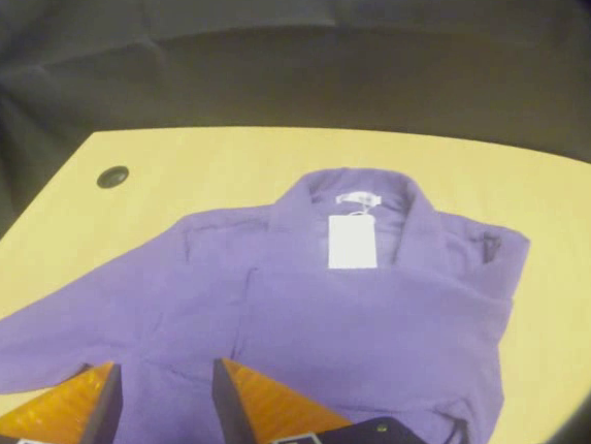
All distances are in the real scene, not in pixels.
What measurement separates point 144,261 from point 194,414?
19.6cm

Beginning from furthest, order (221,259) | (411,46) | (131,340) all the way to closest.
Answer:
(411,46)
(221,259)
(131,340)

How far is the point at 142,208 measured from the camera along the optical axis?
410 mm

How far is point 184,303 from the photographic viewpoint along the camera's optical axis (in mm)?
290

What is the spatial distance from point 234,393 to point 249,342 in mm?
151

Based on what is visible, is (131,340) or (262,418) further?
(131,340)

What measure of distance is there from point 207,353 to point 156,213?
23.5 centimetres

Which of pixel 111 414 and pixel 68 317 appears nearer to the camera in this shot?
pixel 111 414

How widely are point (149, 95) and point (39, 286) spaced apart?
0.42 meters

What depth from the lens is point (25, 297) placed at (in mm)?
291

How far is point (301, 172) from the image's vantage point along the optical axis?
0.46m

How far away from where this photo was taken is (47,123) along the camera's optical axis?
0.59 meters

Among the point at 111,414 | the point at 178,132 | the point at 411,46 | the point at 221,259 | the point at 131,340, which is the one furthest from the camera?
the point at 178,132

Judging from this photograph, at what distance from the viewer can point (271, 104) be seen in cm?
51.5

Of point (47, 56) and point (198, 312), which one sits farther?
point (47, 56)

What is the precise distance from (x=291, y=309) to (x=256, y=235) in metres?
0.10

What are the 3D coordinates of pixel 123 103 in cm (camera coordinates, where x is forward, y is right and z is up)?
(53.7, -31.3, 26.5)

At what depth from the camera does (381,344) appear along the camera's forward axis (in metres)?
0.26

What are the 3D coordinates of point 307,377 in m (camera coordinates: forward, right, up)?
(0.242, 0.021, -0.137)

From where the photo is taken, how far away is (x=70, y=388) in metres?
0.10

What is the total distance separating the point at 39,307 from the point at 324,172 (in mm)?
376

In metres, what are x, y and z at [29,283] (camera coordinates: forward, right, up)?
(0.307, -0.321, -0.094)

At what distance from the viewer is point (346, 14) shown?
0.38m
